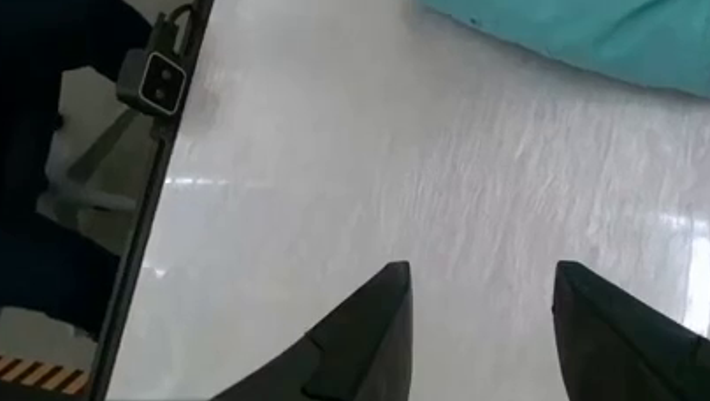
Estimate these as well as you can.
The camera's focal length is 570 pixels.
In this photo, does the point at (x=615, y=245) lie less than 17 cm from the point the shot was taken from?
No
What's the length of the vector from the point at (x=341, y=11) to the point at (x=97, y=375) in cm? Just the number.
38.0
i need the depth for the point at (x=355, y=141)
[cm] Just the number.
48.6
